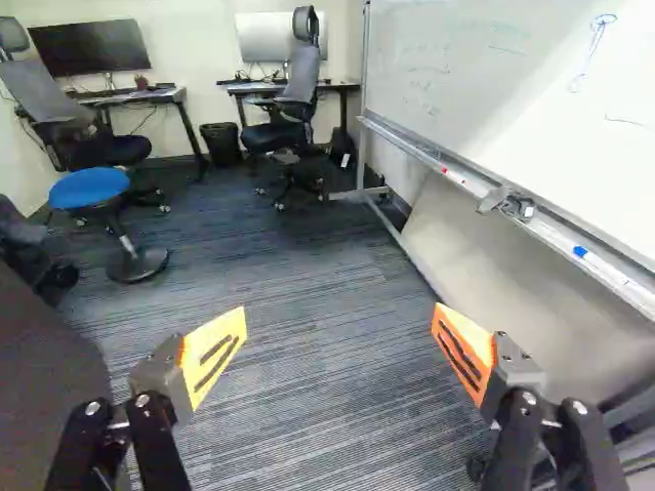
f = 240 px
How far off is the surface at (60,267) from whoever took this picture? around 138.6 cm
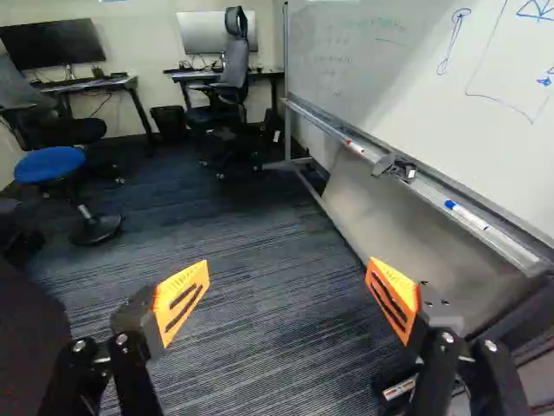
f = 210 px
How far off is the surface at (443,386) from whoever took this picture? around 8.1 cm
